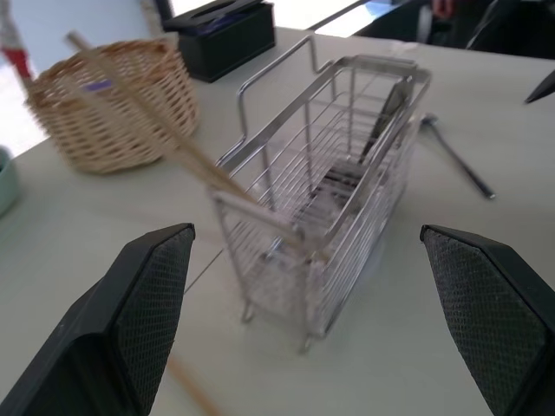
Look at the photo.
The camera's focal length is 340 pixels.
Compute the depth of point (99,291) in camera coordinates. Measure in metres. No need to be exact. It's roughly 0.06 metres from the lens.
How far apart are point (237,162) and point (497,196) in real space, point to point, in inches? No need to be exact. Around 11 inches, point to point.
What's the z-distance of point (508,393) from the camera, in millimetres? 65 millimetres.
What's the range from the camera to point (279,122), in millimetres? Point (279,122) sits about 247 millimetres away.
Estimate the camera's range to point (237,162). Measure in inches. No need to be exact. Its depth is about 9 inches.
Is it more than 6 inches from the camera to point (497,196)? yes
